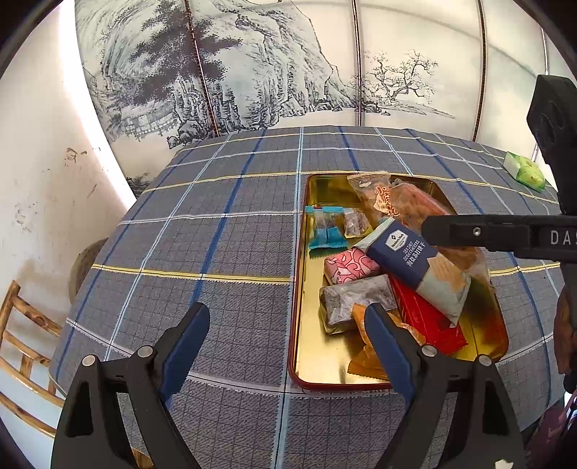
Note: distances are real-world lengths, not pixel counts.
Going straight from the spot at column 219, row 423 to the spot at column 238, row 342 covers 0.078 m.
The spot at column 164, row 251 and the spot at column 221, row 71 are 0.591 m apart.
Relative to the camera, the spot at column 214, row 122 is deeper than the spot at column 238, row 342 by 0.455 m.
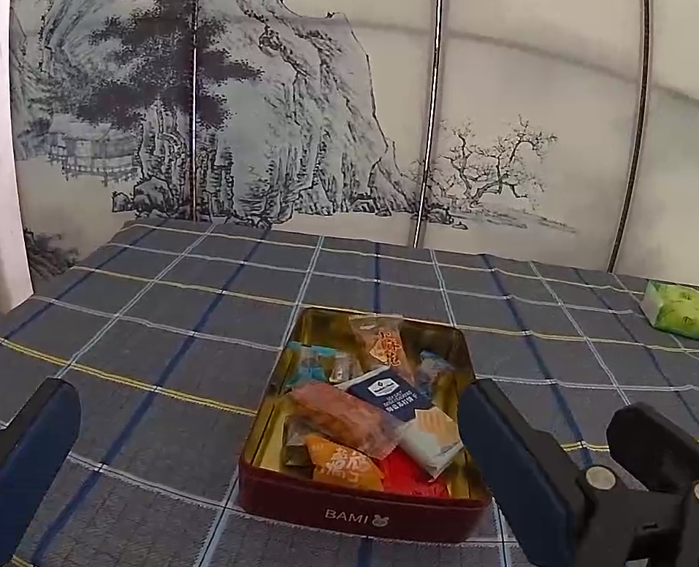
Going straight from the spot at column 88, row 547 to the spot at column 494, row 180 covers 0.919 m.
The spot at column 356, row 440 and the spot at column 97, row 237 are 0.895 m apart.
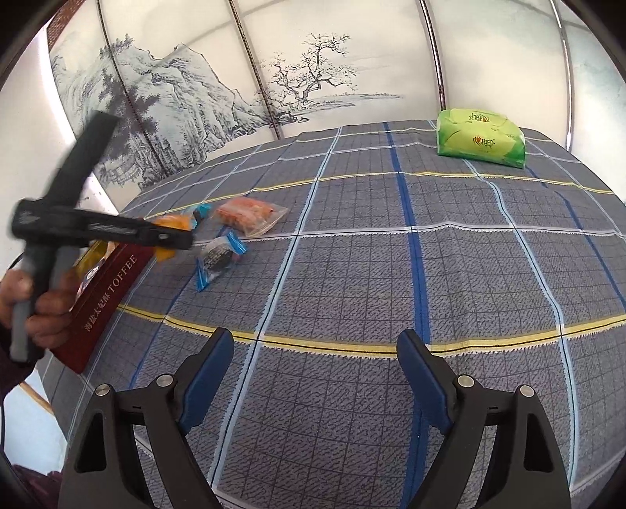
Going straight from the spot at column 486, row 99 to the spot at column 246, row 434 covers 0.787 m.
The spot at column 435, row 405 and the spot at column 238, row 215 are 0.240 m apart.
